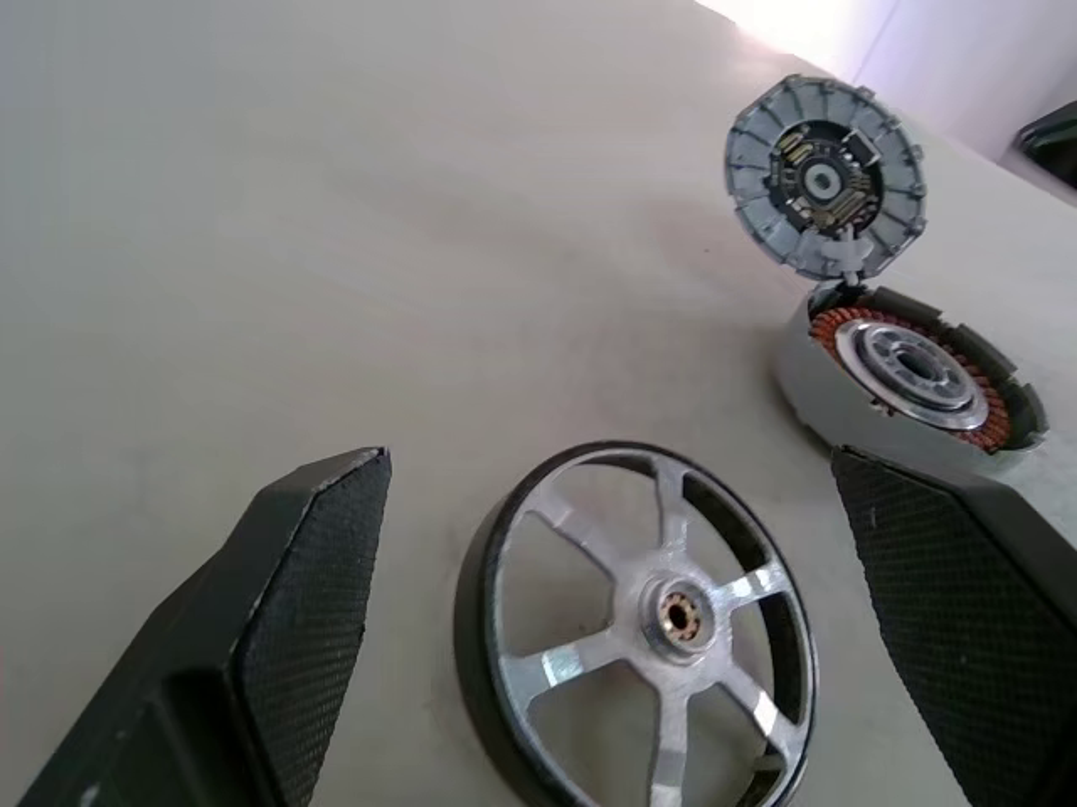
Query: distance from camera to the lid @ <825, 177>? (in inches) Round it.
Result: It's about 10 inches away.
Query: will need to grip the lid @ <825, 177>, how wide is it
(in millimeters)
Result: 78 millimeters
